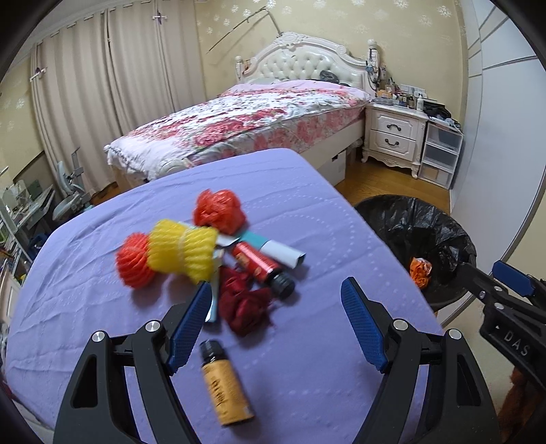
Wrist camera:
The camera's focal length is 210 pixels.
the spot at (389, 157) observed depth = 1.539m
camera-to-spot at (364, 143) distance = 1.625m
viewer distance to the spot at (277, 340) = 0.153m
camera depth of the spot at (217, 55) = 2.294m
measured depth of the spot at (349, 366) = 0.128m
